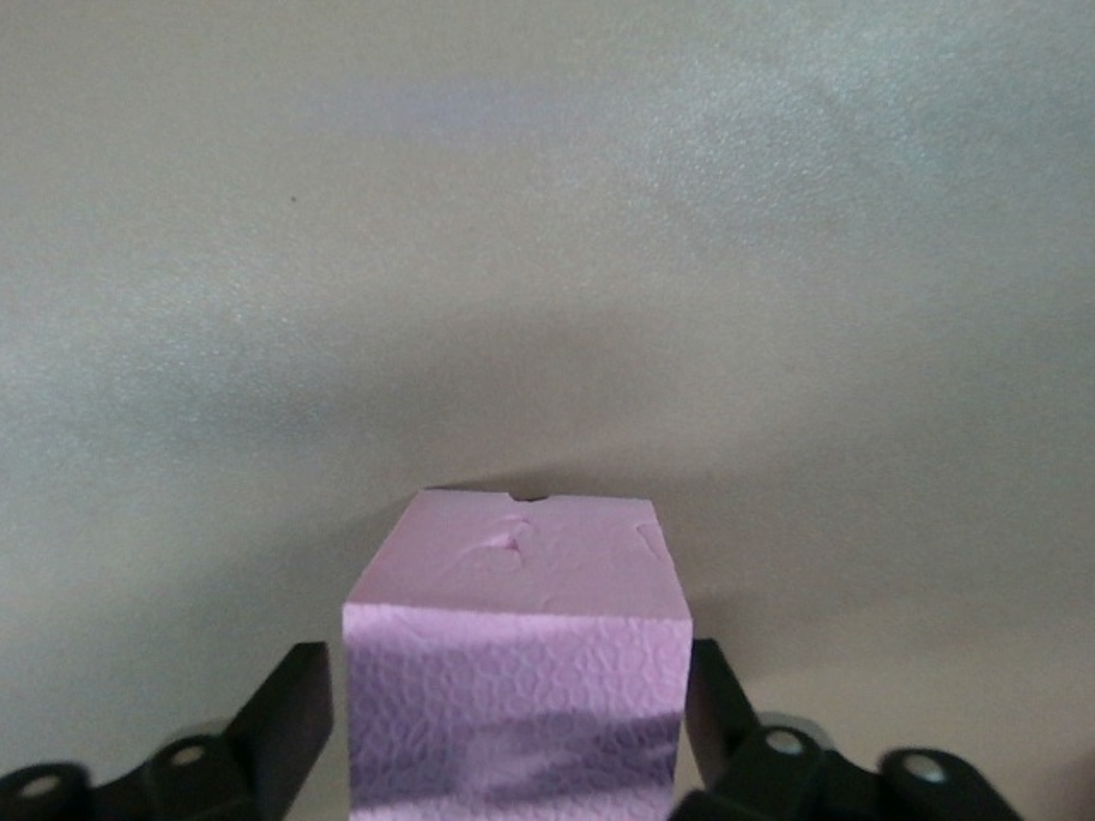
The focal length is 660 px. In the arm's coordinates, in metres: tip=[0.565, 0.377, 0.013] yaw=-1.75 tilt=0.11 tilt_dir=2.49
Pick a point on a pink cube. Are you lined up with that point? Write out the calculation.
Pink cube: at (517, 676)
Where the gripper would land: (507, 654)
Gap right in the picture ~ 0.008 m
Gap up in the picture ~ 0.025 m (measured parallel to the ground, though from here the point appears below the landing spot)
Picture right, in the arm's axes = (cos(yaw), sin(yaw)) = (cos(-1.75), sin(-1.75)) = (-0.178, -0.984)
Picture up, in the arm's axes = (-sin(yaw), cos(yaw)) = (0.984, -0.178)
Move = gap right * picture right + gap up * picture up = 0.008 * (-0.178, -0.984) + 0.025 * (0.984, -0.178) = (0.023, -0.012) m
Target = tip + move = (0.565, 0.377) + (0.023, -0.012) = (0.588, 0.365) m
Length of the move = sqrt(0.023**2 + (-0.012)**2) = 0.026 m
Lined up (within 0.02 m)? 0.026 >= 0.02, so no
